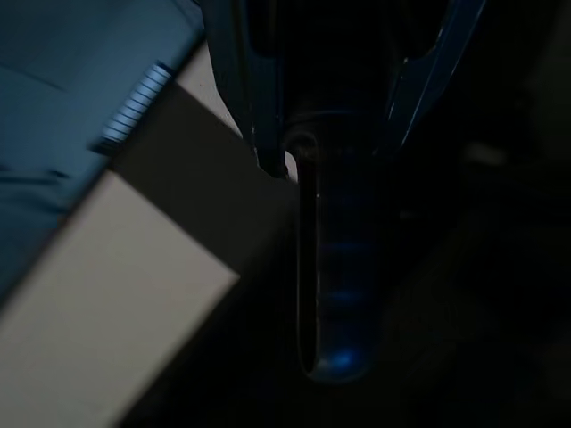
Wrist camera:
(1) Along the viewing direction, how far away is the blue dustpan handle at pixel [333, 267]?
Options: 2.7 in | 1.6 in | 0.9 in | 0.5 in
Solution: 2.7 in
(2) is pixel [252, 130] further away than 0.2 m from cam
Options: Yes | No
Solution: No
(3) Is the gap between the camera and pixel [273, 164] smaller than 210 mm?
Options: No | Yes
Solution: Yes
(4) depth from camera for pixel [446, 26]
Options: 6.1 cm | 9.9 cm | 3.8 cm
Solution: 6.1 cm
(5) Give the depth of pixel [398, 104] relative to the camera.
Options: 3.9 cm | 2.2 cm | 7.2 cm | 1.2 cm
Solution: 7.2 cm
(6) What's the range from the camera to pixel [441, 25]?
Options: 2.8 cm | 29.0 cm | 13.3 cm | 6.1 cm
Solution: 6.1 cm
